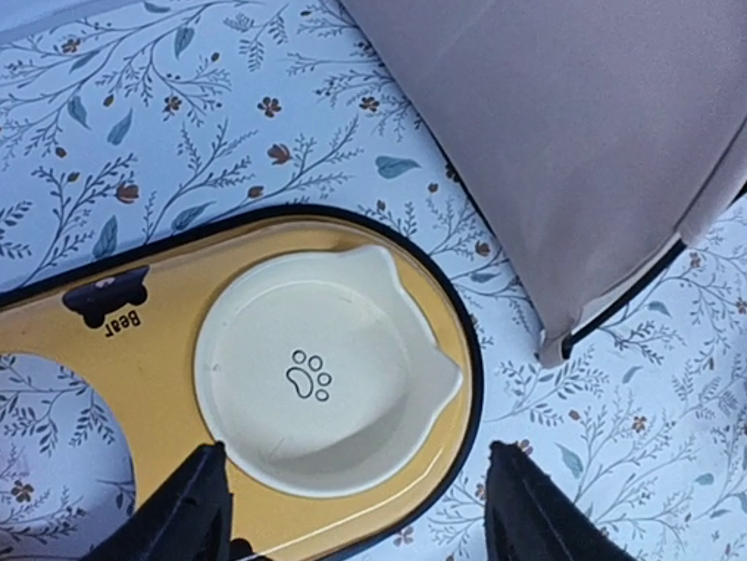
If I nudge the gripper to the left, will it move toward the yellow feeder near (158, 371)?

Yes

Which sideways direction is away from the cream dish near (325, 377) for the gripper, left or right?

right

